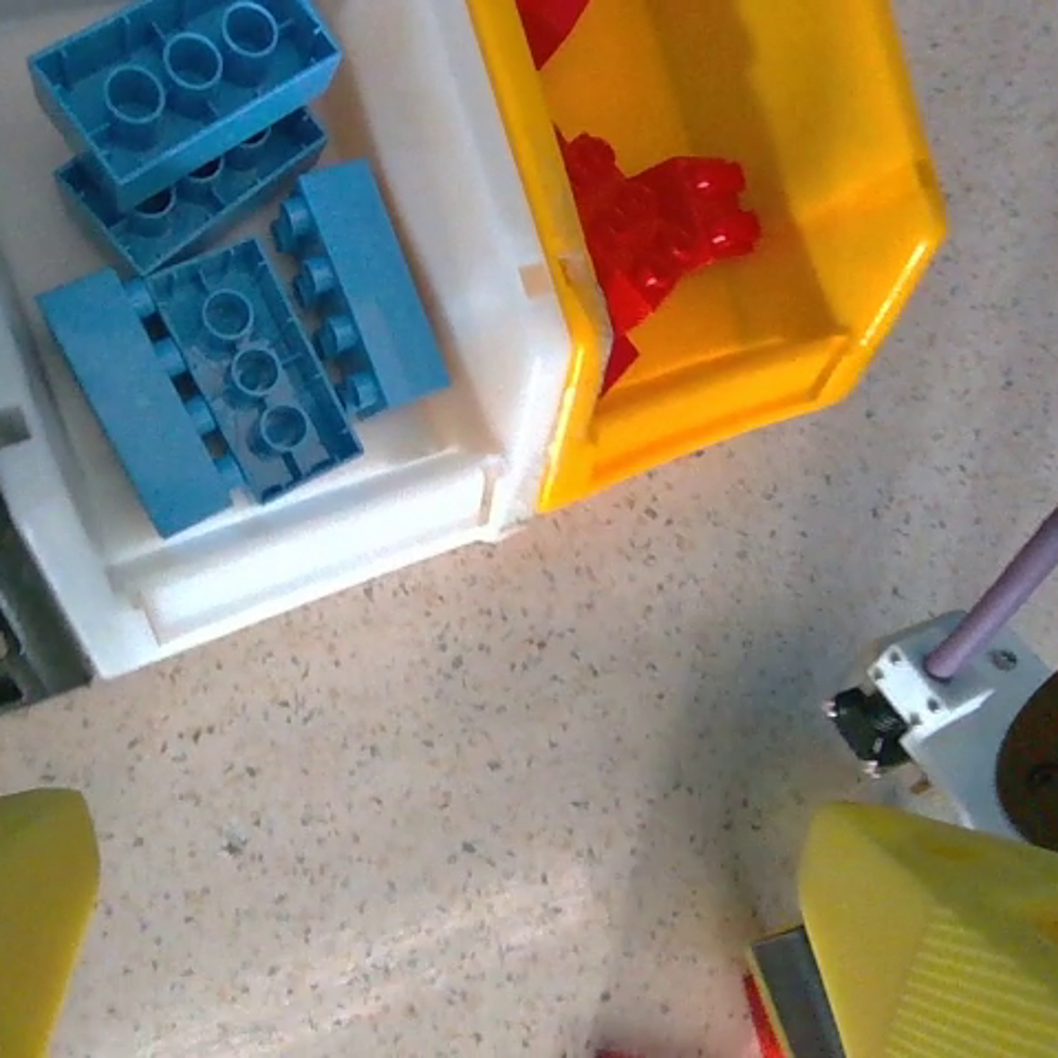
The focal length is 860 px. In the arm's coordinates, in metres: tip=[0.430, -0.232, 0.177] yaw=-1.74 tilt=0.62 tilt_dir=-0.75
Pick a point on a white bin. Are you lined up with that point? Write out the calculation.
White bin: at (446, 474)
Going straight down, the gripper lands at: (243, 664)
Error right in the image ≈ 0.045 m
Error up in the image ≈ 0.051 m
Image right, in the arm's axes = (cos(yaw), sin(yaw)) = (cos(-1.74), sin(-1.74)) = (-0.168, -0.986)
Image up, in the arm's axes = (-sin(yaw), cos(yaw)) = (0.986, -0.168)
Move = error right · image right + error up · image up = 0.045 · (-0.168, -0.986) + 0.051 · (0.986, -0.168) = (0.043, -0.053) m
Target = tip + move = (0.430, -0.232) + (0.043, -0.053) = (0.473, -0.285) m
Distance to move = √(0.043² + (-0.053)²) = 0.068 m
Lined up (within 0.02 m)? 0.068 ≥ 0.02, so no
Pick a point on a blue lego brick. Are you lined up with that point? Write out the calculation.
Blue lego brick: at (157, 89)
Going straight down, the gripper lands at: (243, 664)
Error right in the image ≈ -0.028 m
Error up in the image ≈ 0.135 m
Image right, in the arm's axes = (cos(yaw), sin(yaw)) = (cos(-1.74), sin(-1.74)) = (-0.168, -0.986)
Image up, in the arm's axes = (-sin(yaw), cos(yaw)) = (0.986, -0.168)
Move = error right · image right + error up · image up = -0.028 · (-0.168, -0.986) + 0.135 · (0.986, -0.168) = (0.138, 0.005) m
Target = tip + move = (0.430, -0.232) + (0.138, 0.005) = (0.568, -0.227) m
Distance to move = √(0.138² + 0.005²) = 0.138 m
Lined up (within 0.02 m)? 0.138 ≥ 0.02, so no
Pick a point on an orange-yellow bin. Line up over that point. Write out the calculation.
Orange-yellow bin: at (783, 87)
Going straight down, the gripper lands at: (243, 664)
Error right in the image ≈ 0.148 m
Error up in the image ≈ 0.170 m
Image right, in the arm's axes = (cos(yaw), sin(yaw)) = (cos(-1.74), sin(-1.74)) = (-0.168, -0.986)
Image up, in the arm's axes = (-sin(yaw), cos(yaw)) = (0.986, -0.168)
Move = error right · image right + error up · image up = 0.148 · (-0.168, -0.986) + 0.170 · (0.986, -0.168) = (0.143, -0.174) m
Target = tip + move = (0.430, -0.232) + (0.143, -0.174) = (0.573, -0.406) m
Distance to move = √(0.143² + (-0.174)²) = 0.225 m
Lined up to begin with (within 0.02 m)? 0.225 ≥ 0.02, so no
